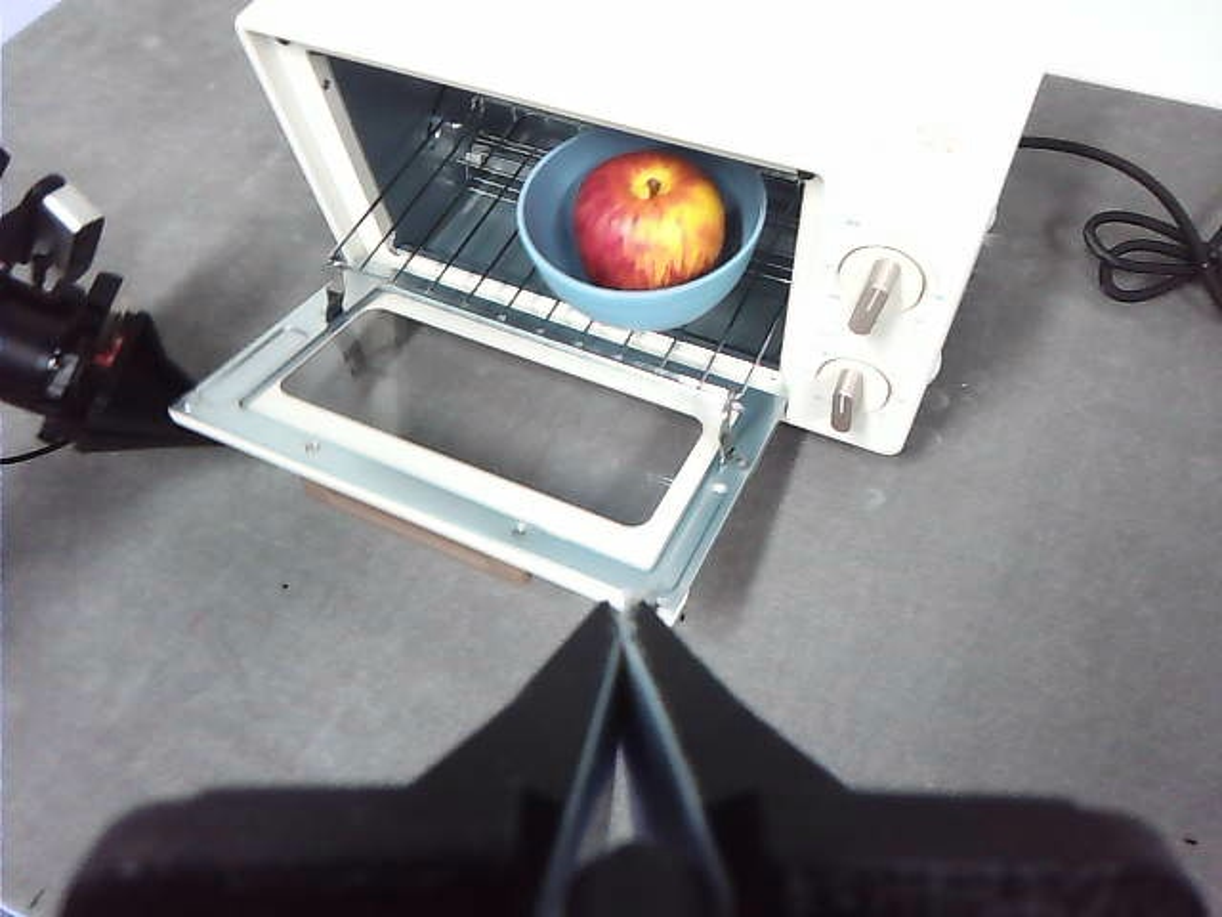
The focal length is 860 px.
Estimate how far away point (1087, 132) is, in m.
0.628
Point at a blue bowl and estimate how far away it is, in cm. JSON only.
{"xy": [548, 191], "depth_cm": 43.0}
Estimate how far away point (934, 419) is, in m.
0.508
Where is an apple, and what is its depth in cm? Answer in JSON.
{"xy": [646, 211], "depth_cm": 39.6}
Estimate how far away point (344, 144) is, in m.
0.459
